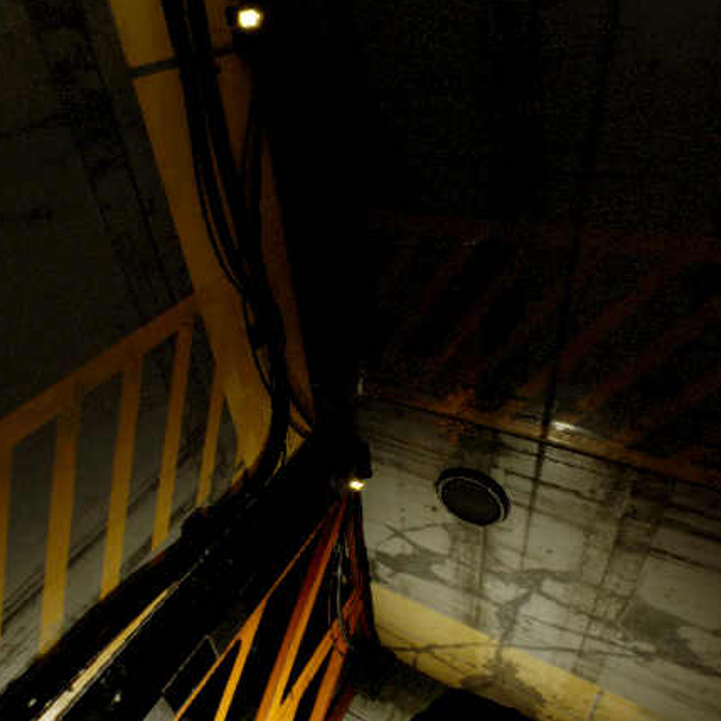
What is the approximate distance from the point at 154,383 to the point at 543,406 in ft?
11.2

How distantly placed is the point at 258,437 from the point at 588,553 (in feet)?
12.1

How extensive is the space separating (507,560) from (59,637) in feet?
16.0

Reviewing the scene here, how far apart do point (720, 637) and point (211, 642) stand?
16.5 ft

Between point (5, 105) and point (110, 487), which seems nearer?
point (5, 105)

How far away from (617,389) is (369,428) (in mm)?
2748

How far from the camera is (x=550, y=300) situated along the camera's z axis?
176 inches

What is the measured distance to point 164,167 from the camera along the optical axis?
334 centimetres

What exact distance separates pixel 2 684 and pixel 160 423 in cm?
182

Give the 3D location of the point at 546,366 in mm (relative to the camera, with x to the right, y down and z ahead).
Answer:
(1600, 68, 4792)

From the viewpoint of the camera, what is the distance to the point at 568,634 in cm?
659

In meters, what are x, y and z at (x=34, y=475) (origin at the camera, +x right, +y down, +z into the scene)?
(-1.86, 0.66, 2.93)

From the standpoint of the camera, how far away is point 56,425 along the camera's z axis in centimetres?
299

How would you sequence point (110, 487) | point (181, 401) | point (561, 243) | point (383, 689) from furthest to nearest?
1. point (383, 689)
2. point (561, 243)
3. point (181, 401)
4. point (110, 487)

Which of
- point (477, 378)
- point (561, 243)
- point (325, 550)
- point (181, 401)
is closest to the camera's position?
point (181, 401)

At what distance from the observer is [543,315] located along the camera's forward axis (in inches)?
180

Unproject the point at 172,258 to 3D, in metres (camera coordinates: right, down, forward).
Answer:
(-1.24, -0.66, 3.53)

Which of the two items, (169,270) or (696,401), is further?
(696,401)

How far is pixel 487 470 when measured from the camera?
5794 mm

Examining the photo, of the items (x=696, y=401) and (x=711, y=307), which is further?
(x=696, y=401)

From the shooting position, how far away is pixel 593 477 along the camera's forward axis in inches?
203

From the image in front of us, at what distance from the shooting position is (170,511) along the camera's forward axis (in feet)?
13.0

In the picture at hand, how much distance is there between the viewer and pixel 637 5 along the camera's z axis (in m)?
3.31
